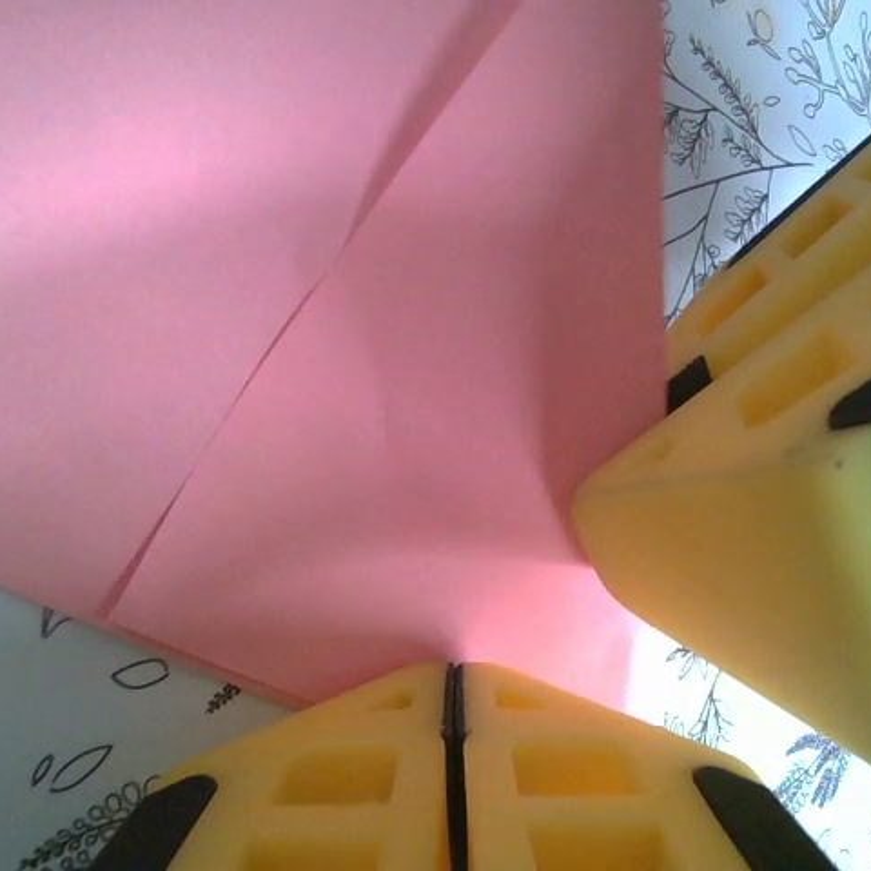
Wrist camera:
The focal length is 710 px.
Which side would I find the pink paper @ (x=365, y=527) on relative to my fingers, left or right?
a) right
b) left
b) left
